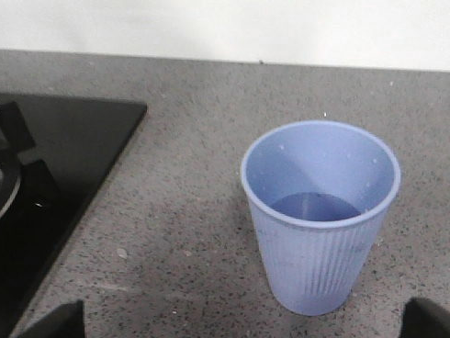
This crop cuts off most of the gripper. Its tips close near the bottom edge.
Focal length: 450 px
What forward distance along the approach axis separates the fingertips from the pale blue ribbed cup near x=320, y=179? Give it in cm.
Something like 16 cm.
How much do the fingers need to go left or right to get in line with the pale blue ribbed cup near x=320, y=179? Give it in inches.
It's 2 in to the right.
